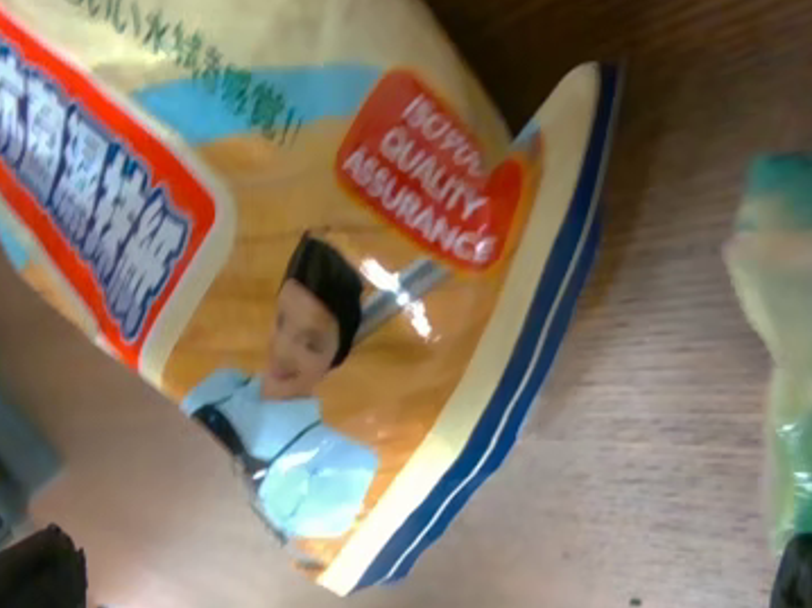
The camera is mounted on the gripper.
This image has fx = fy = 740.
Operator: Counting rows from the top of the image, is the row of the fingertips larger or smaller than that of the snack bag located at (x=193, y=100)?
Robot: The row number is larger for the fingertips.
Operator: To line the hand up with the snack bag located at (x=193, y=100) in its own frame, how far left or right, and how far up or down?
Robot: You'd move 40 millimeters to the left and 50 millimeters up.
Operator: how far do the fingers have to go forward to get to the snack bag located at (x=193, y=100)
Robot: It's 57 millimeters.
